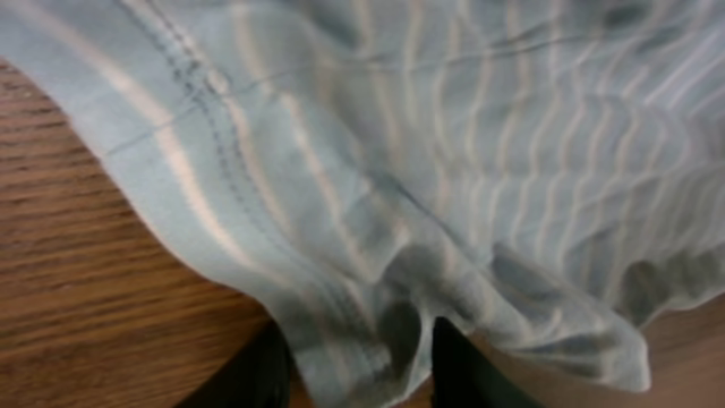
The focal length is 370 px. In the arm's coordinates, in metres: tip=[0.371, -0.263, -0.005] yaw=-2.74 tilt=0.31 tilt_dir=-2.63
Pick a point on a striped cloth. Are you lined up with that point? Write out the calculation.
Striped cloth: pixel (403, 162)
Going straight down, the gripper lands at: (355, 325)
Gap right in the image ≈ 0.012 m
Gap up in the image ≈ 0.044 m
Image right, in the arm's axes = (cos(yaw), sin(yaw)) = (cos(-2.74), sin(-2.74)) = (-0.920, -0.391)
Image up, in the arm's axes = (-sin(yaw), cos(yaw)) = (0.391, -0.920)
Move = gap right * image right + gap up * image up = 0.012 * (-0.920, -0.391) + 0.044 * (0.391, -0.920) = (0.006, -0.045) m
Goal = tip + move = (0.371, -0.263) + (0.006, -0.045) = (0.377, -0.308) m
Distance to move = sqrt(0.006^2 + (-0.045)^2) = 0.045 m
Lined up (within 0.02 m)? 0.045 >= 0.02, so no
